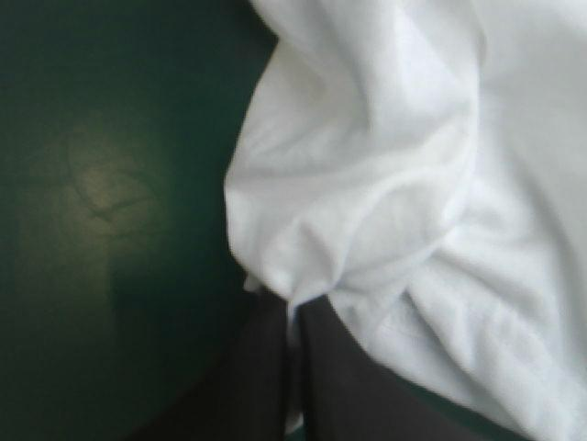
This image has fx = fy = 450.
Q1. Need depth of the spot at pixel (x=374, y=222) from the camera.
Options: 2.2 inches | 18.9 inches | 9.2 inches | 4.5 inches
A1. 4.5 inches

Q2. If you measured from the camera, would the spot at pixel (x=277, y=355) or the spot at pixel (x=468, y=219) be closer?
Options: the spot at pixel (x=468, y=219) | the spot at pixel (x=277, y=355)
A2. the spot at pixel (x=277, y=355)

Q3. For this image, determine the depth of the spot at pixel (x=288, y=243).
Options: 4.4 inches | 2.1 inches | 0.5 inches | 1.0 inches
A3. 4.4 inches

